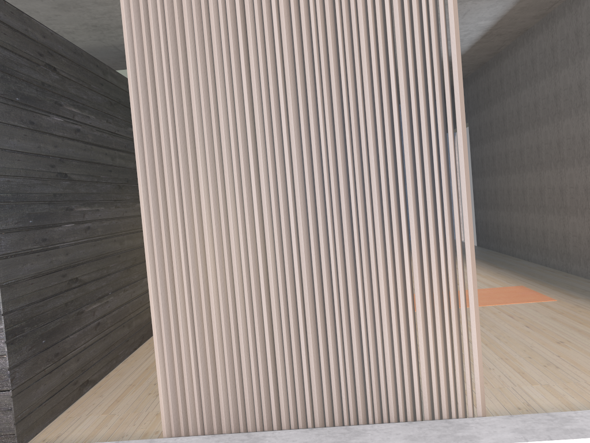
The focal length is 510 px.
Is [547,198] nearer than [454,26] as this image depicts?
No

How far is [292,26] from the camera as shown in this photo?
1.73 meters

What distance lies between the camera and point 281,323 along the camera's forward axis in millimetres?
1766

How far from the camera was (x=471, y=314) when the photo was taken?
1.72m

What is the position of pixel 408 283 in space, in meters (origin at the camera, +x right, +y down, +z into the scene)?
(0.38, 0.21, 1.72)

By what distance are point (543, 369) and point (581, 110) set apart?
125 inches

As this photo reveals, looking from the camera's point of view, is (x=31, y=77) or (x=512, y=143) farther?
(x=512, y=143)

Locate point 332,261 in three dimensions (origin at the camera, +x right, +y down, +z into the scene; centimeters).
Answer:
(13, 13, 172)

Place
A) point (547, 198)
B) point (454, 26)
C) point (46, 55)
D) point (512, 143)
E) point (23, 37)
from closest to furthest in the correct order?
1. point (454, 26)
2. point (23, 37)
3. point (46, 55)
4. point (547, 198)
5. point (512, 143)

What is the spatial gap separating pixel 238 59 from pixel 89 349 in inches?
86.7

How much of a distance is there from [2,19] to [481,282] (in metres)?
4.74

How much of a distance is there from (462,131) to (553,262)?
4788 millimetres

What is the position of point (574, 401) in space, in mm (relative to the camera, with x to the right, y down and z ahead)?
(1288, 831, 2358)

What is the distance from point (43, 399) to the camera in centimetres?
258

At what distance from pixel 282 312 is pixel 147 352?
240 centimetres

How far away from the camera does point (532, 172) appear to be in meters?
6.16

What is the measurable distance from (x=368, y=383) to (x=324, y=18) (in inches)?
48.8

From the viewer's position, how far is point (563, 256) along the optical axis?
5.54 metres

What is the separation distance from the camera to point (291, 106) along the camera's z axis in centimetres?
170

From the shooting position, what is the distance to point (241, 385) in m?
1.77

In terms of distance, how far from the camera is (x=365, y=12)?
67.1 inches

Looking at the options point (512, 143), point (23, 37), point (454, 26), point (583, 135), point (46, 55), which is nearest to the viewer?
point (454, 26)

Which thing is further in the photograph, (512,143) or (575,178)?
(512,143)
